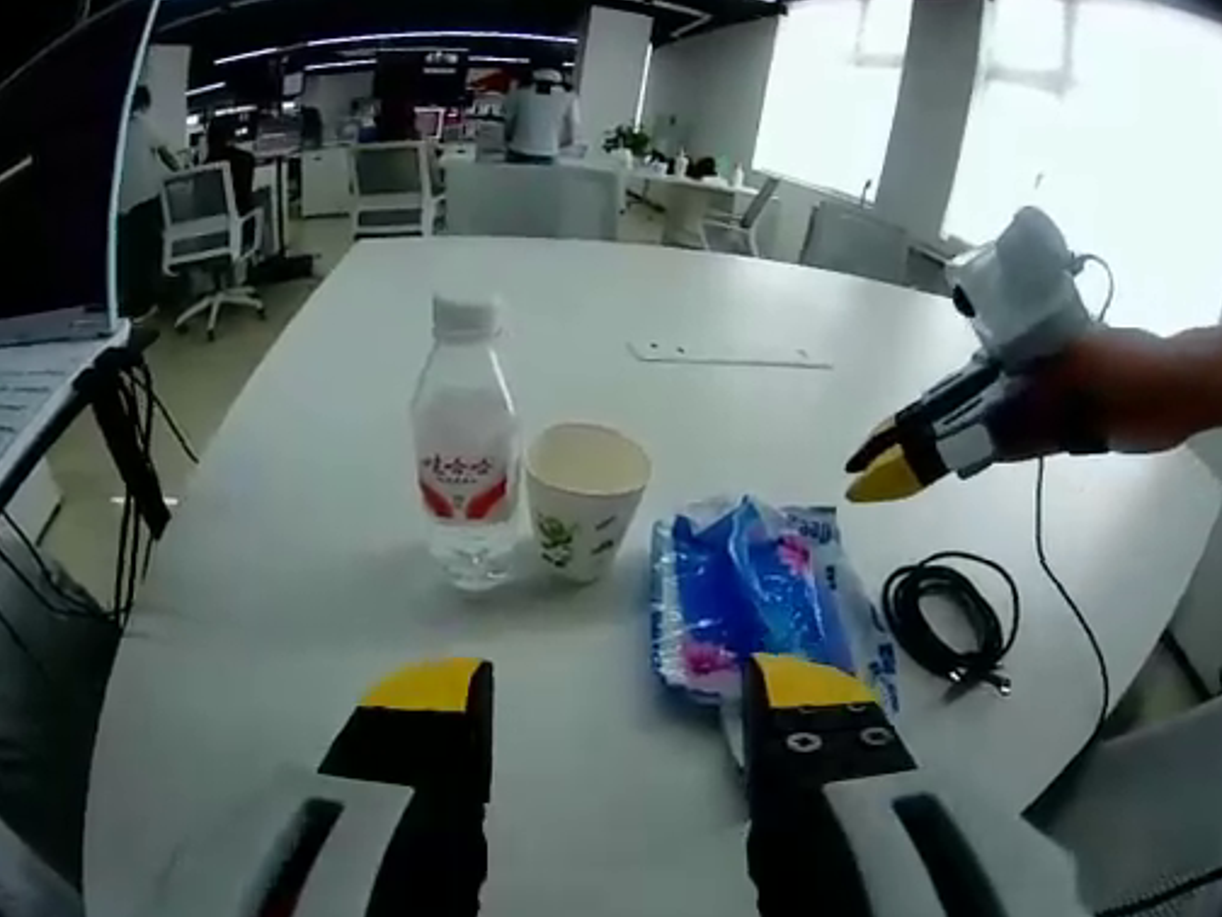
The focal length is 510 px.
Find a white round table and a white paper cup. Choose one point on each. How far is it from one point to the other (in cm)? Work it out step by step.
White round table: at (556, 323), depth ≈ 65.4 cm
White paper cup: at (583, 498), depth ≈ 26.6 cm
Difference in the image plane ≈ 19.3 cm
Depth difference = 65.4 - 26.6 = 38.8 cm
Straight-line distance = √(difference in the image plane² + depth difference²) = √(19.3² + 38.8²) = 43.3 cm
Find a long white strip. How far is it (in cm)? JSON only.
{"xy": [731, 355], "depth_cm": 64.6}
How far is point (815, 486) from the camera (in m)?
0.434
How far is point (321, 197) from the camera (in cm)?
420.5
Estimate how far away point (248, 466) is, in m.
0.342
